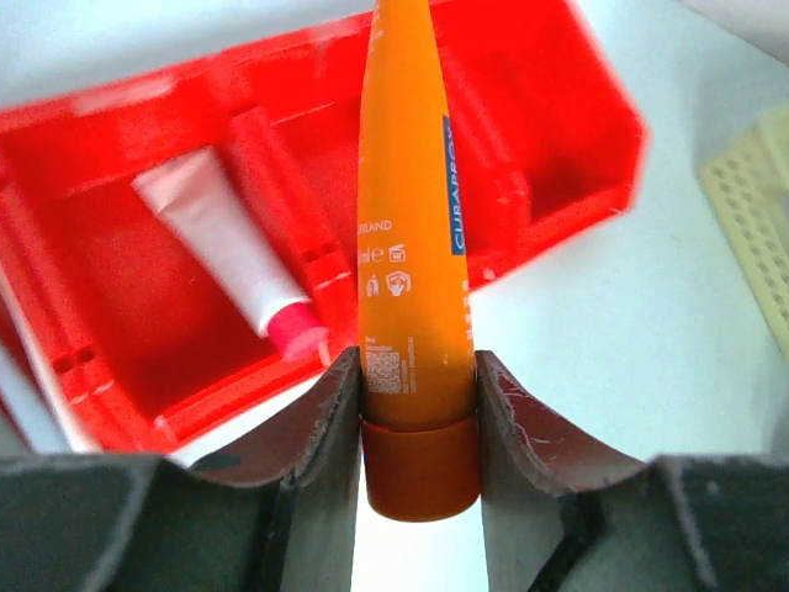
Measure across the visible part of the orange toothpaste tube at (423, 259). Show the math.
True size ≈ 2.6 cm
Opposite edges: (357, 263), (466, 257)
Size in the image = sqrt((466 - 357)^2 + (263 - 257)^2) = 109 px
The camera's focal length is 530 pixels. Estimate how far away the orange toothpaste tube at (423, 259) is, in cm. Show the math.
Depth = focal length * true size / size in the image = 530 * 2.6 / 109 = 12.6 cm
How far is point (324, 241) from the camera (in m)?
0.277
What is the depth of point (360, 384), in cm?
12.5
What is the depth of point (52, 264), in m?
0.236
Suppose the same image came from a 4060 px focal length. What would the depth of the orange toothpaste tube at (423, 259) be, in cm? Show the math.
Depth = focal length * true size / size in the image = 4060 * 2.6 / 109 = 96.8 cm
